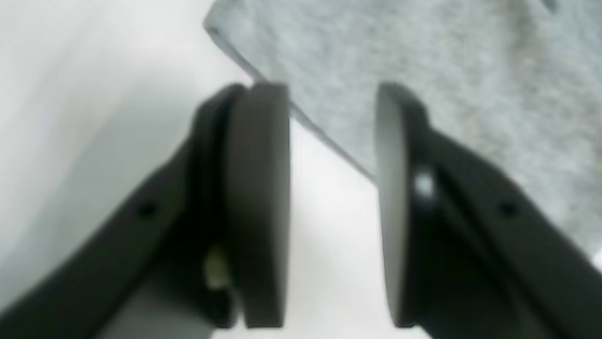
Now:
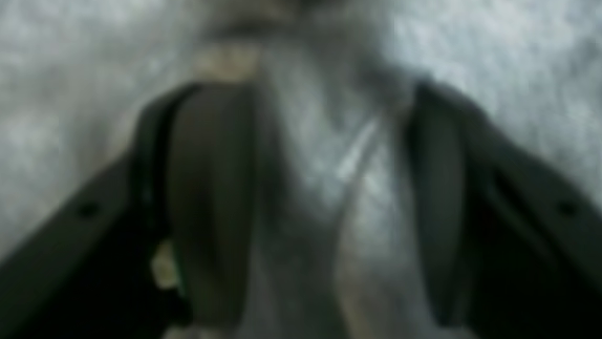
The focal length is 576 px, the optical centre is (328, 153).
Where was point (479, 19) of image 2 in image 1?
out of view
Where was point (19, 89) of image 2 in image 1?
out of view
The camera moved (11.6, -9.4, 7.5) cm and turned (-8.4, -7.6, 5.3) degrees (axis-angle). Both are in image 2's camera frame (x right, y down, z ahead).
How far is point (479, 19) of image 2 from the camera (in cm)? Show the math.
Match in image 1: out of view, so can't triangulate
Estimated depth ≈ 10.9 cm
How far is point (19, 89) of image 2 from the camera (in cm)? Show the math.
Match in image 1: out of view, so can't triangulate
Estimated depth ≈ 13.0 cm
